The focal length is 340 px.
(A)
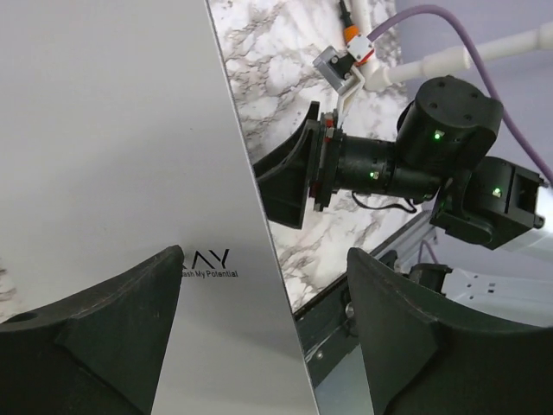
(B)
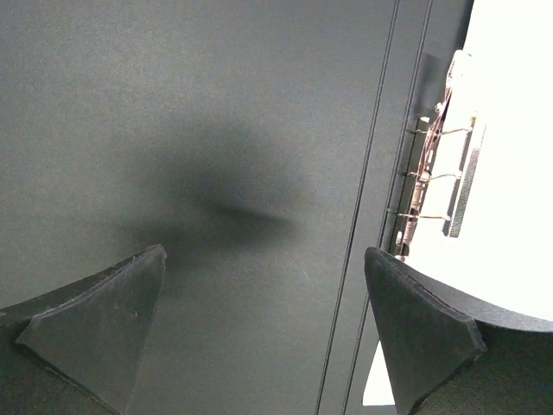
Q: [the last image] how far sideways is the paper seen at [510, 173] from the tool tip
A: right: 155 millimeters
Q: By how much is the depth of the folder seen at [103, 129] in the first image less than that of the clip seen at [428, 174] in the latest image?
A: 49 millimeters
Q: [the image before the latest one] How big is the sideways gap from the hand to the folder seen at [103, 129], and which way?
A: left: 68 millimeters
